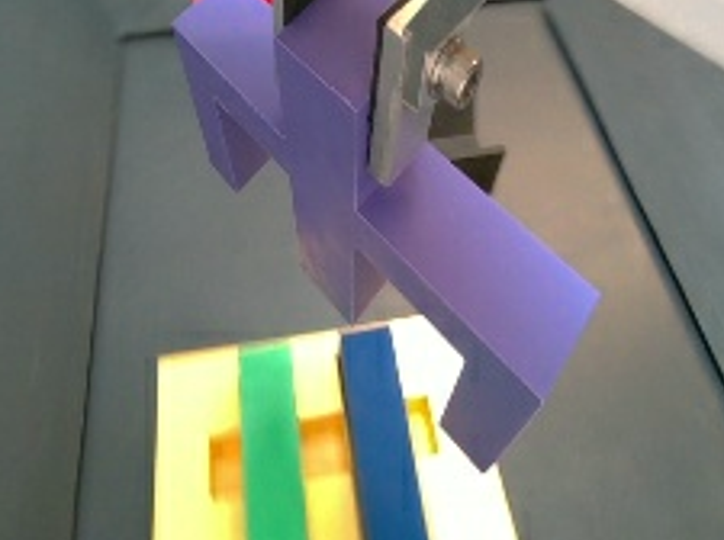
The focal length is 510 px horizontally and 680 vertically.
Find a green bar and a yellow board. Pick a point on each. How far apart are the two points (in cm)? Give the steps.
Green bar: pixel (287, 483), depth ≈ 30.8 cm
Yellow board: pixel (197, 515), depth ≈ 32.6 cm
Gap in the image plane ≈ 6.4 cm
Depth gap = 32.6 - 30.8 = 1.8 cm
Total distance = √(gap in the image plane² + depth gap²) = √(6.4² + 1.8²) = 6.6 cm
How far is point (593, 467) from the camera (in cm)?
39.5
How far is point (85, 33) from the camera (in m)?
0.570
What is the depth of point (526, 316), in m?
0.145
